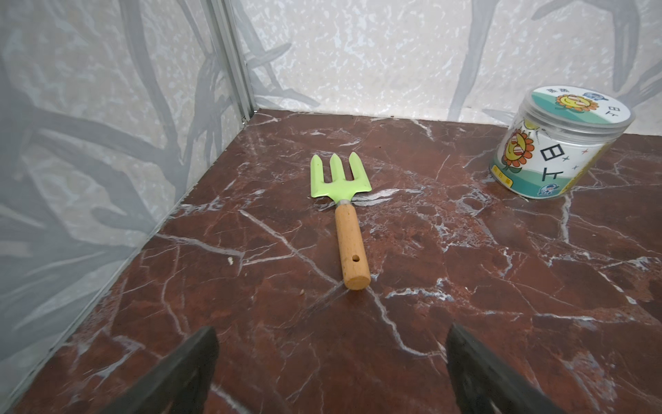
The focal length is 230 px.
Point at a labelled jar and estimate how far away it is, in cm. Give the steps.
Location: (569, 122)
Opposite edges: (521, 104), (589, 168)
Span in pixels = sqrt((589 - 521)^2 + (168 - 104)^2) = 93 px
True span: about 8.9 cm
Distance from the camera = focal length * true span / span in pixels = 230 * 8.9 / 93 = 22.0 cm
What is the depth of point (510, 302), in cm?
19.0
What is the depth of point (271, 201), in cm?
27.7
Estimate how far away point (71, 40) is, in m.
0.216
